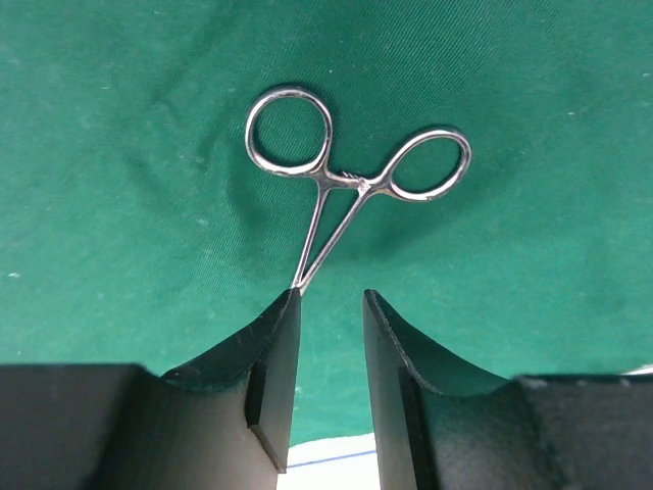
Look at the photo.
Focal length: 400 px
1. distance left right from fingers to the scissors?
Centering the tool tip on the scissors calls for a sideways translation of 0.4 cm left.
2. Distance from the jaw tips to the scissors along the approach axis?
To be level with the scissors, the gripper must still advance 1.4 cm.
